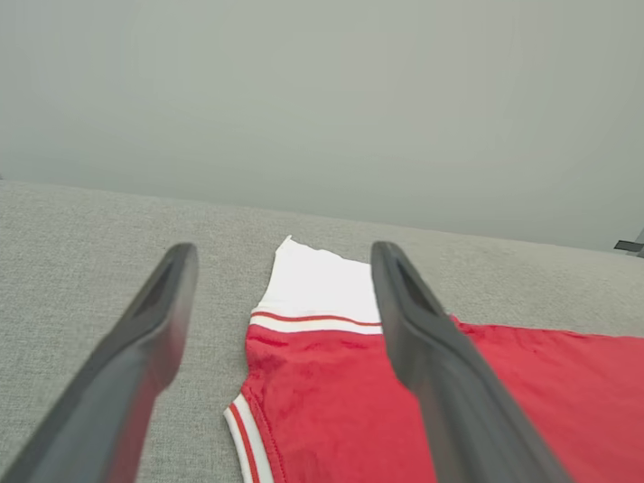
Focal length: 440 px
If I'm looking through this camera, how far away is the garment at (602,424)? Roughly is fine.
33 centimeters
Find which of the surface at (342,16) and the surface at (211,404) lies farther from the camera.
the surface at (342,16)
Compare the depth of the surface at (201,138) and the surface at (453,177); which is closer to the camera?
the surface at (201,138)
